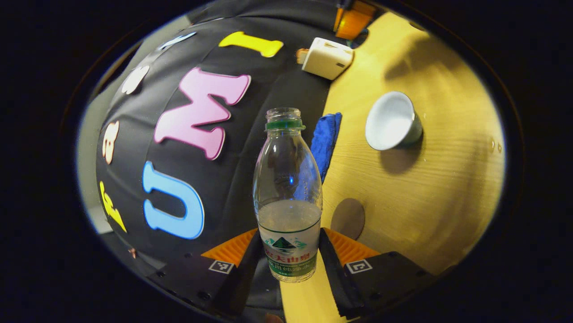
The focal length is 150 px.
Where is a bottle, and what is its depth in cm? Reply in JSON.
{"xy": [287, 184], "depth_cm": 9.8}
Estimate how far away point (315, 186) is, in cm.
10.7
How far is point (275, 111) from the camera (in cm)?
10.2
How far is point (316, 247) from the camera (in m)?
0.11
